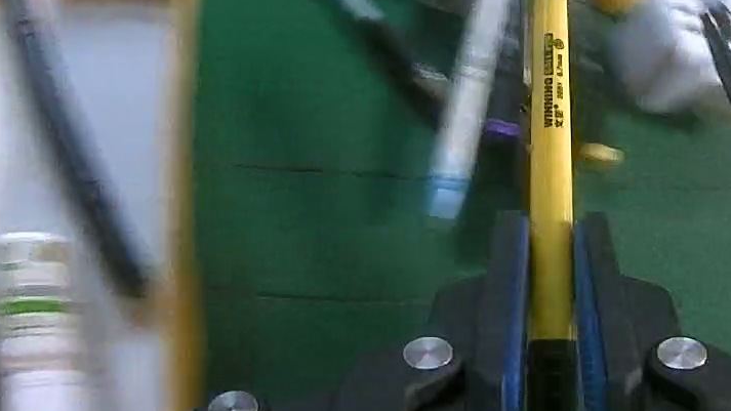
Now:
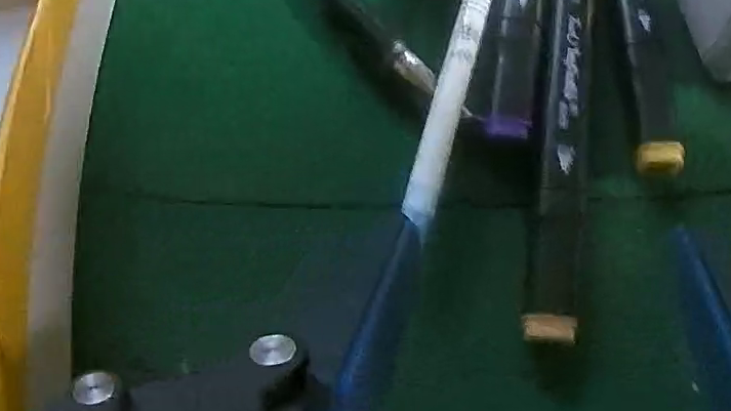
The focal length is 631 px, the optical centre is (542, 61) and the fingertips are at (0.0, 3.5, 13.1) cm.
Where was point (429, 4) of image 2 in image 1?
[437, 36]
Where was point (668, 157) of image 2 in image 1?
[600, 155]
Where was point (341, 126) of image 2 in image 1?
[375, 120]
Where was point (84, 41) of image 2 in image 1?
[187, 43]
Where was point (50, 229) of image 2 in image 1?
[183, 194]
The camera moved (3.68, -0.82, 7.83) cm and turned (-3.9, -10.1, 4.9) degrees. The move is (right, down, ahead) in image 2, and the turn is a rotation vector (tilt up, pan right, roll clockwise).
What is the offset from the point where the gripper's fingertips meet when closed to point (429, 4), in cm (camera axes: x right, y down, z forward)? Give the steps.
Match in image 1: (437, 36)
Lens distortion: small
With the camera's turn undone = (437, 36) rotated by (3.9, 10.1, -4.9) degrees = (545, -2)
Parallax in x = 545 - 429 = 116 px
Pixels from centre = 545 - 542 = 3 px
Depth = (focal length * move right - pixels from centre * move ahead) / parallax = (631 * 3.68 - 3 * 7.83) / 116 = (2322.08 - 23.49) / 116 = 2298.59 / 116 = 19.8 cm
Right of the camera = (x - centre x) * depth / focal length = (429 - 542) * 19.8 / 631 = -3.5 cm
Down from the camera = (y - centre y) * depth / focal length = (4 - 61) * 19.8 / 631 = -1.8 cm
Offset = (right, down, depth) - fingertips = (-3.5, -1.8, 19.8) - (0.0, 3.5, 13.1) = (-3.5, -5.3, 6.7) cm
Between the fingers? no
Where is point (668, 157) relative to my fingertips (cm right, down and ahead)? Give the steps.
Match in image 1: (600, 155)
Lens distortion: small
With the camera's turn undone = (600, 155) rotated by (3.9, 10.1, -4.9) degrees = (721, 104)
Parallax in x = 721 - 668 = 53 px
Pixels from centre = 721 - 542 = 179 px
Depth = (focal length * move right - pixels from centre * move ahead) / parallax = (631 * 3.68 - 179 * 7.83) / 53 = (2322.08 - 1401.57) / 53 = 920.51 / 53 = 17.4 cm
Right of the camera = (x - centre x) * depth / focal length = (668 - 542) * 17.4 / 631 = 3.5 cm
Down from the camera = (y - centre y) * depth / focal length = (157 - 61) * 17.4 / 631 = 2.6 cm
Offset = (right, down, depth) - fingertips = (3.5, 2.6, 17.4) - (0.0, 3.5, 13.1) = (3.5, -0.9, 4.3) cm
Between the fingers? no
